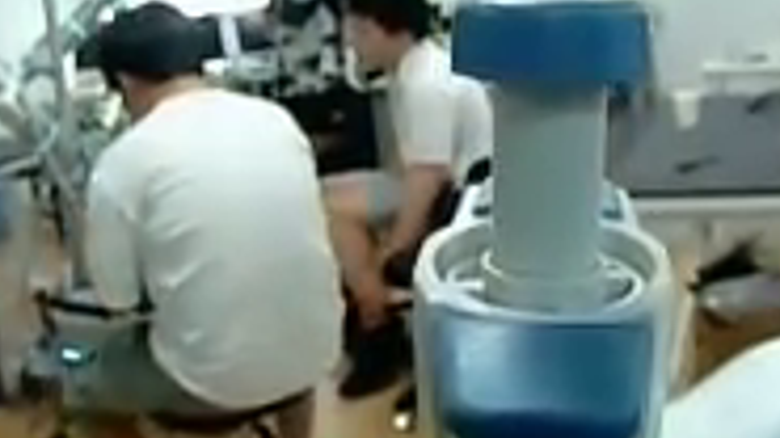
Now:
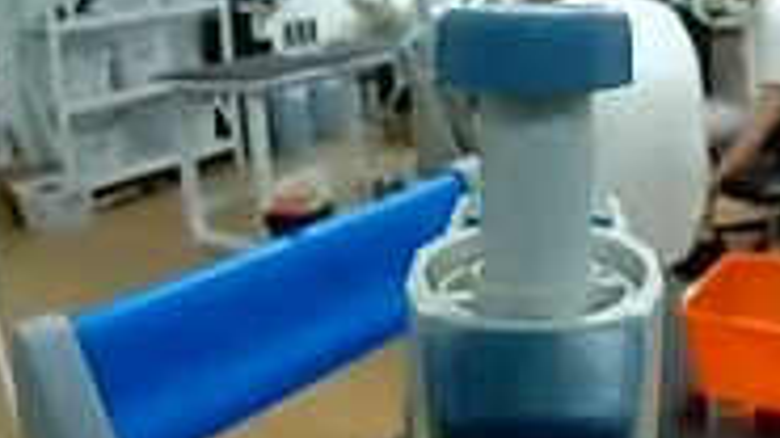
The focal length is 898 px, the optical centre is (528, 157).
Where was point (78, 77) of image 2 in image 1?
out of view
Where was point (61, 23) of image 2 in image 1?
out of view
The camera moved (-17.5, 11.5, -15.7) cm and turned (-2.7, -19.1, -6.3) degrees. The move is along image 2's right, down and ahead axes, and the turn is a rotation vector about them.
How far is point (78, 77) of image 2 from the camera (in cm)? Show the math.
Match in image 1: out of view, so can't triangulate
Depth by eye ~ 427.9 cm
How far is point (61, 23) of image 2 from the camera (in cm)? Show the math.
Match in image 1: out of view, so can't triangulate
Depth by eye ~ 406.0 cm
